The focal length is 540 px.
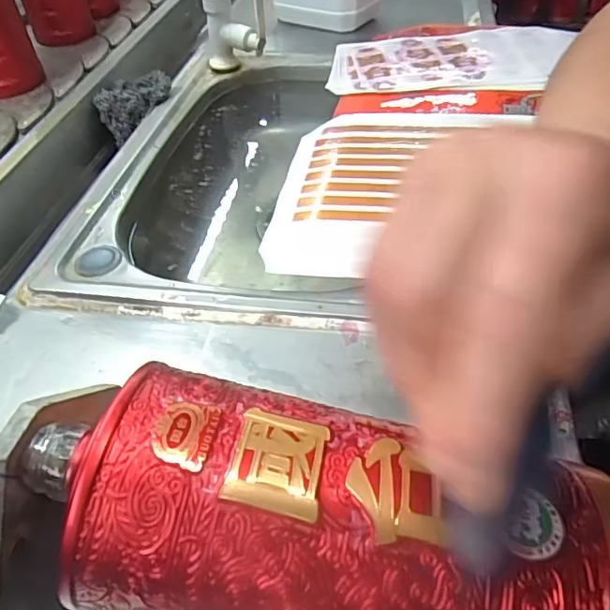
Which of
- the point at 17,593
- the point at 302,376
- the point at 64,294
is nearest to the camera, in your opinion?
the point at 17,593

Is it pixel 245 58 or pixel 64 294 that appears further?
pixel 245 58

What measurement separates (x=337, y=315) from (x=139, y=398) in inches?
8.89

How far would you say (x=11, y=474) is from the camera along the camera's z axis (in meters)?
0.192

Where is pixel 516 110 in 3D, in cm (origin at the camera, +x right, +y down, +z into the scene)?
(22.8, -21.0, 56.7)

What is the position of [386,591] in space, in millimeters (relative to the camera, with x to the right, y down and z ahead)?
(23, 81, 158)

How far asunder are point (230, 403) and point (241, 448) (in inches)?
0.75

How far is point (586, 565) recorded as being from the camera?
0.535 feet

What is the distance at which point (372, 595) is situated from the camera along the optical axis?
15.8 cm

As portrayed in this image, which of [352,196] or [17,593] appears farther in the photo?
[352,196]

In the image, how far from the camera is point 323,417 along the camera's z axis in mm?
189

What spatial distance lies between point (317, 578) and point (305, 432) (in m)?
0.041

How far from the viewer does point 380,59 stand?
0.656m

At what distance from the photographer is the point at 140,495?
0.161 meters

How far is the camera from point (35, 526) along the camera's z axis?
0.665 ft

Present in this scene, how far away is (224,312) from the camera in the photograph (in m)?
0.405

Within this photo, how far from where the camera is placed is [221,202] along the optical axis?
1.796 ft

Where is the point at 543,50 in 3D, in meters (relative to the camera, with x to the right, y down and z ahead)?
(0.292, -0.313, 0.640)

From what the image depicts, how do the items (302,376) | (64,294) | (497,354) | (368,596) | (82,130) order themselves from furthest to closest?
(82,130)
(64,294)
(302,376)
(368,596)
(497,354)

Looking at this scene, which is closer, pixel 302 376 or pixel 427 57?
pixel 302 376

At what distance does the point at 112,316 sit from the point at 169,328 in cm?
4.9

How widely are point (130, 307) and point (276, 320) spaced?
0.117 m

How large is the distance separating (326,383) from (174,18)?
0.722 meters
